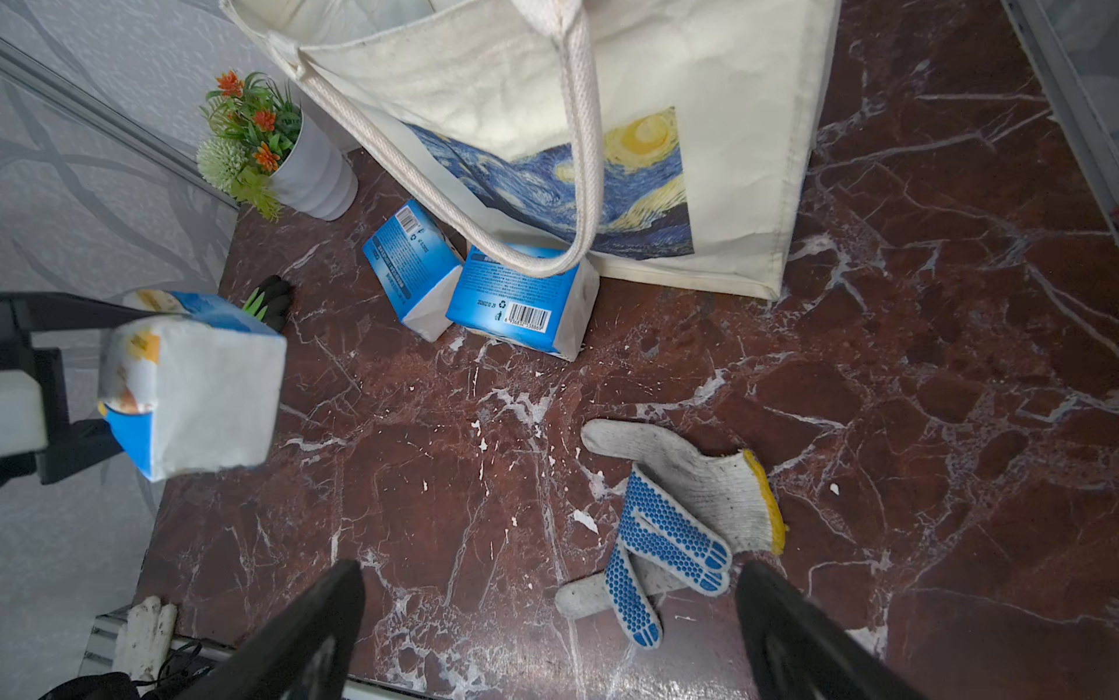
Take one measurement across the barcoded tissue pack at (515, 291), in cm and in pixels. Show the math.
Actual size: about 13.9 cm
Edge pixels: (462, 275), (590, 314)
Size in pixels = sqrt((590 - 462)^2 + (314 - 275)^2) = 134 px
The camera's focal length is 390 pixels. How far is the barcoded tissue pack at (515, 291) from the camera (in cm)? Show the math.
Depth = focal length * actual size / size in pixels = 390 * 13.9 / 134 = 40.5 cm
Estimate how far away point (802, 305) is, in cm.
34.8
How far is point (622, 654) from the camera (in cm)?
32.8
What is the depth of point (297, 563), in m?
0.48
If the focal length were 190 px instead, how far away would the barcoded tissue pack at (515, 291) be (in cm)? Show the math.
Depth = focal length * actual size / size in pixels = 190 * 13.9 / 134 = 19.7 cm
